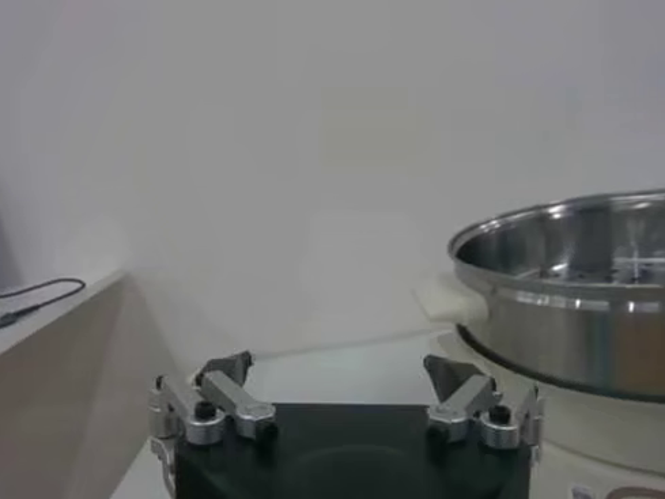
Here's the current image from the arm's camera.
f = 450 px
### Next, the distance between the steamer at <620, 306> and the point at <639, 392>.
5.5 cm or so.

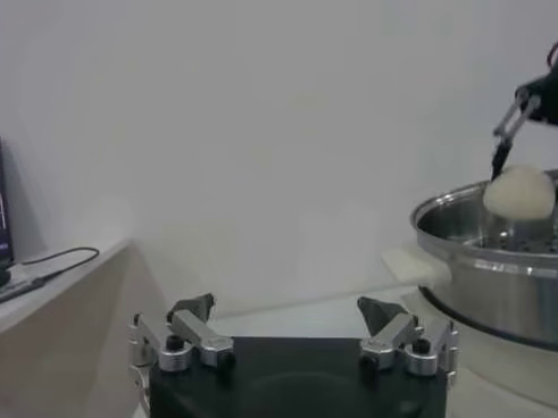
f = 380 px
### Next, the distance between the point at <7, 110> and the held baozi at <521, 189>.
88.5 cm or so.

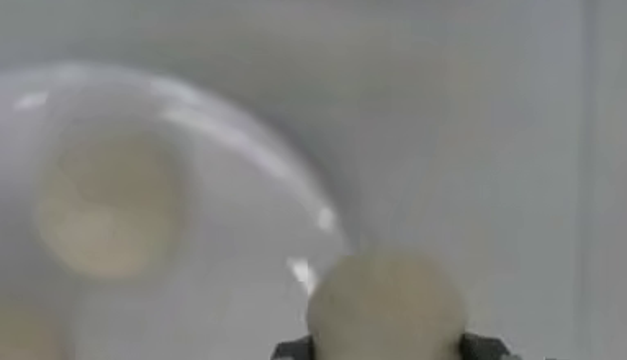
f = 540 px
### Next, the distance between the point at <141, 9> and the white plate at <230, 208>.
13.3 cm or so.

